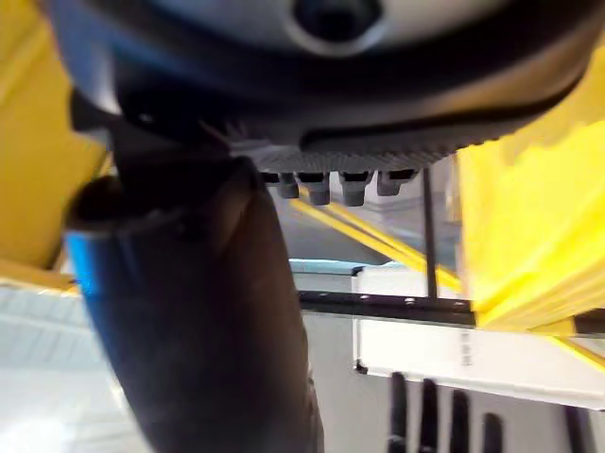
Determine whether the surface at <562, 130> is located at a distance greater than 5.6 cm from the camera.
Yes.
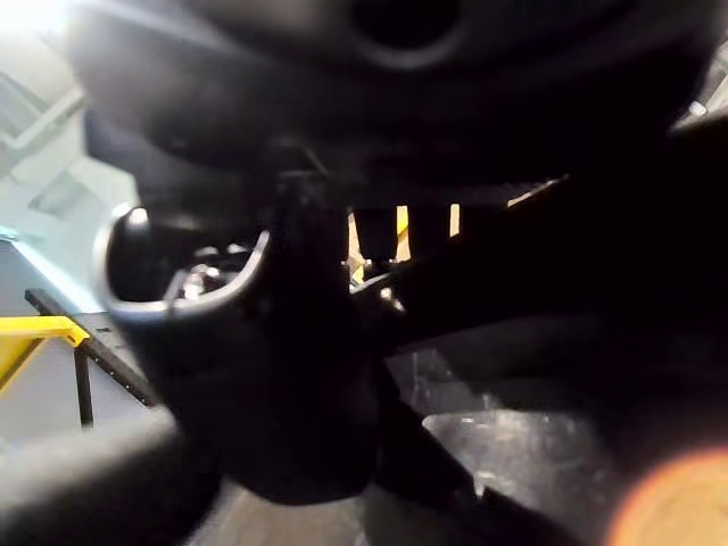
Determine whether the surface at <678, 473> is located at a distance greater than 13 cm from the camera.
No.
